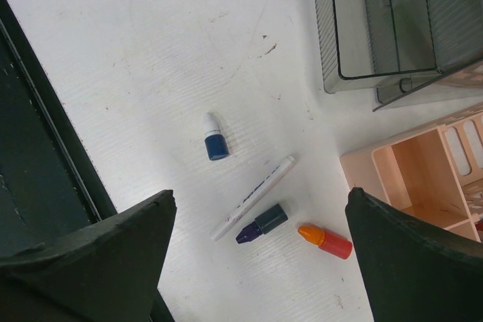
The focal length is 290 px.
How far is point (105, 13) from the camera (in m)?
0.322
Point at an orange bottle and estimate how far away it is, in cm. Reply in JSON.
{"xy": [331, 243], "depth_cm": 30.7}
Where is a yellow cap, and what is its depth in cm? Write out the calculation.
Pixel: (314, 234)
Edges: (299, 227), (324, 240)
Span in the image = √((324 - 299)² + (240 - 227)²) = 28 px
Real span ≈ 2.9 cm
Depth = focal length · real span / span in the image = 290 · 2.9 / 28 = 30.0 cm
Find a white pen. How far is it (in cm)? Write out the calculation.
Pixel: (272, 179)
Edges: (212, 238), (292, 158)
Span in the image = √((292 - 212)² + (238 - 158)²) = 113 px
Real span ≈ 12.3 cm
Depth = focal length · real span / span in the image = 290 · 12.3 / 113 = 31.6 cm
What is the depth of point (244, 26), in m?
0.330
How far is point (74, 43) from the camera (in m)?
0.319
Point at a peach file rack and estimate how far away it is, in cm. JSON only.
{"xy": [450, 170], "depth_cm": 24.7}
